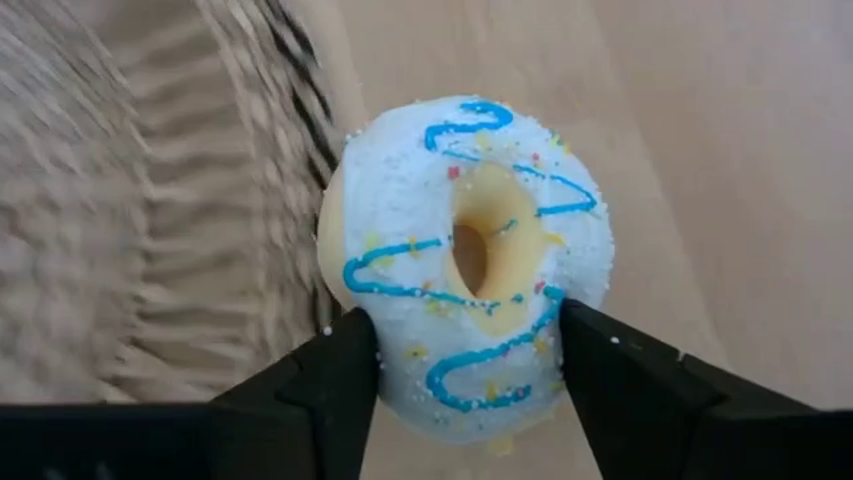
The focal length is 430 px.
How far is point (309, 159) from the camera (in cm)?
14.1
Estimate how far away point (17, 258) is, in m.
0.130
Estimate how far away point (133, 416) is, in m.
0.035
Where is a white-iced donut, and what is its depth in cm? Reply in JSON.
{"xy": [455, 164], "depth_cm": 9.7}
